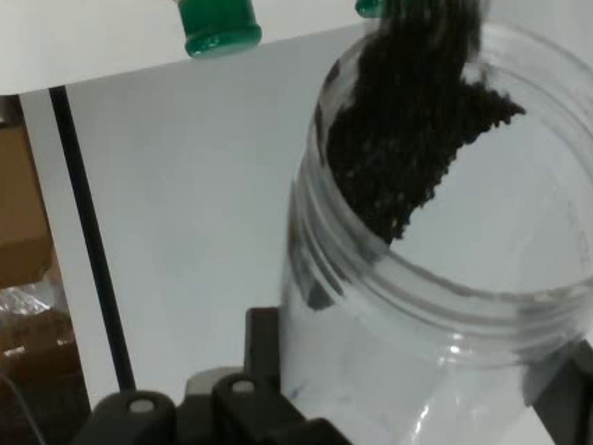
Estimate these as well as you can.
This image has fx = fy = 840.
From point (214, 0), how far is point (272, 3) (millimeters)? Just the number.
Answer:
322
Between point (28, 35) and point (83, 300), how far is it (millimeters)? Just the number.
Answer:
537
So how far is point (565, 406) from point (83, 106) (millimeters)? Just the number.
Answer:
1013
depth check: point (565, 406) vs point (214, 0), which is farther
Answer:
point (214, 0)
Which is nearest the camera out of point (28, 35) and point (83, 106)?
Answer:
point (28, 35)
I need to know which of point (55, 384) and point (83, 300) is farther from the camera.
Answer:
point (55, 384)
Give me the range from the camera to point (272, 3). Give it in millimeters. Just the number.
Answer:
686
